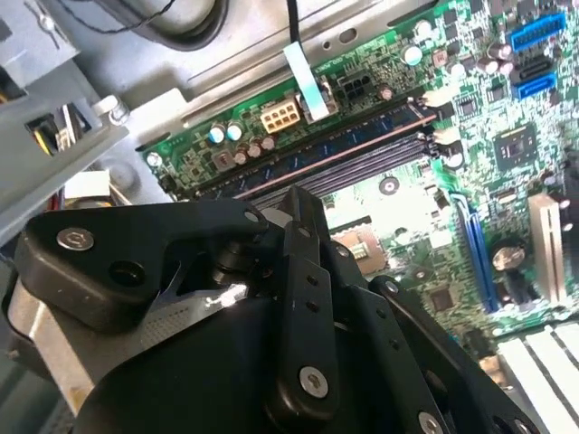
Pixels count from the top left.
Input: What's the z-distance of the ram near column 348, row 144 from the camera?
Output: 171mm
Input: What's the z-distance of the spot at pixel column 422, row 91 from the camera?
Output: 181mm
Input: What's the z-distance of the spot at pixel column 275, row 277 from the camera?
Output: 97mm
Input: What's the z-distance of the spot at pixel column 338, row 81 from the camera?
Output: 182mm
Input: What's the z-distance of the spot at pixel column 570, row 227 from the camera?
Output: 212mm
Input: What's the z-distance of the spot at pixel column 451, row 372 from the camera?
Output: 89mm
